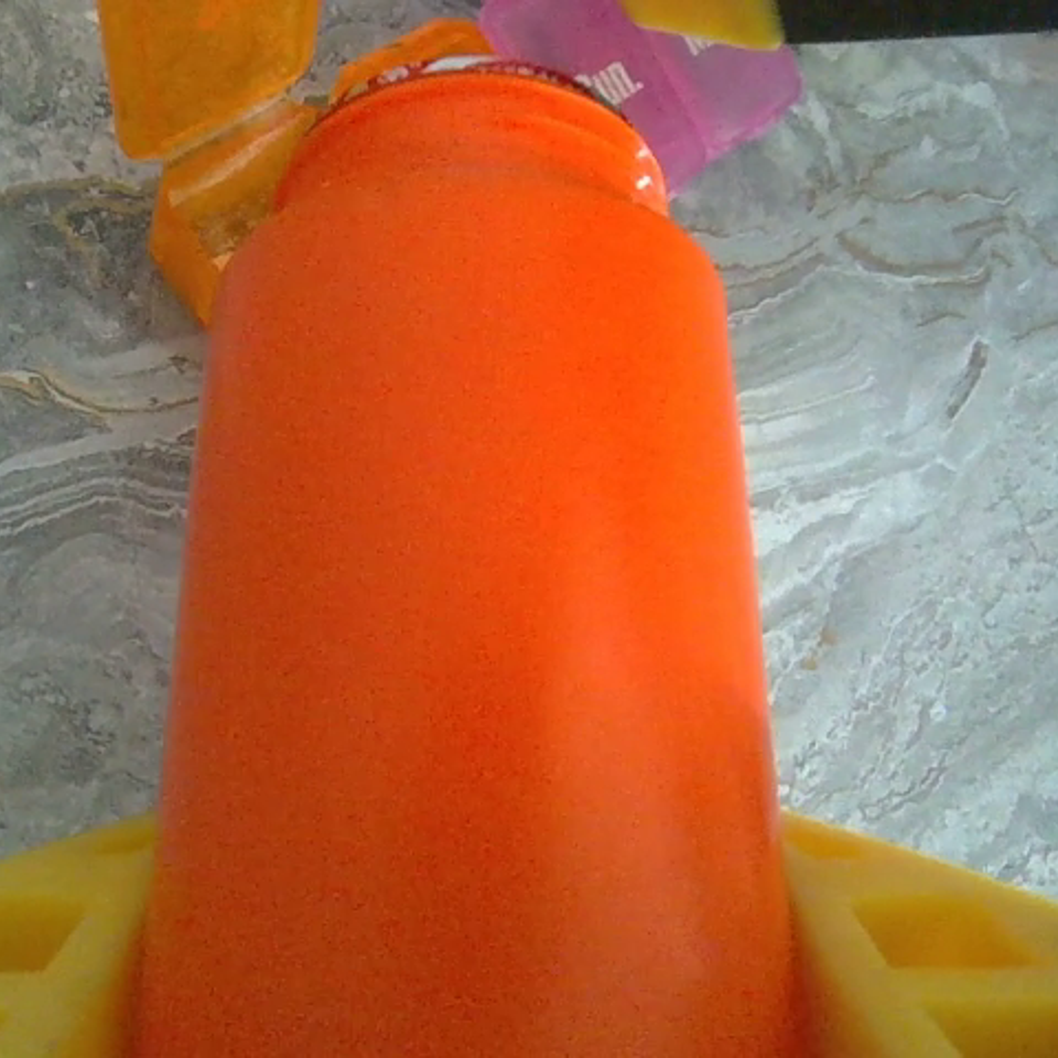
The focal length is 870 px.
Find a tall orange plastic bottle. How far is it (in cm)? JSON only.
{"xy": [457, 554], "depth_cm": 5.9}
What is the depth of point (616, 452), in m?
0.06
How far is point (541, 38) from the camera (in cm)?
13.2
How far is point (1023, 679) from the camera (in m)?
0.21
